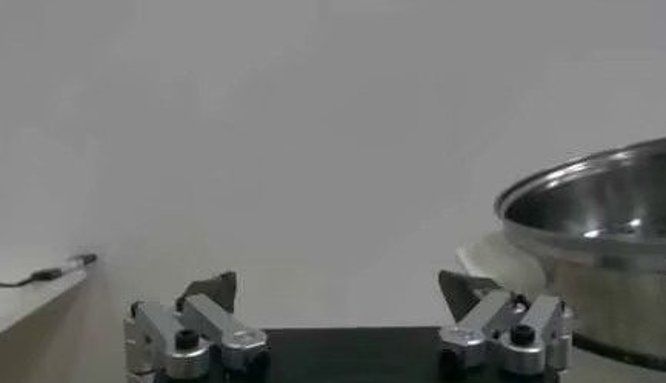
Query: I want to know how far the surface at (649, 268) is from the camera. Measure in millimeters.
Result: It's roughly 265 millimeters from the lens.
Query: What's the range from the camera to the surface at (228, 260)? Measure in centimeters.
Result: Maybe 69.5 centimeters.
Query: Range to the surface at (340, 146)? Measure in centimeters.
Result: Estimated at 67.1 centimeters.
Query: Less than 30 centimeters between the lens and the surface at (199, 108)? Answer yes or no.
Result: no
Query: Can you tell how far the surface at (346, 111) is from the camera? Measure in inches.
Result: The depth is 26.1 inches.
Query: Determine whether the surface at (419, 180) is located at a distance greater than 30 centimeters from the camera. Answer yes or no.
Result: yes
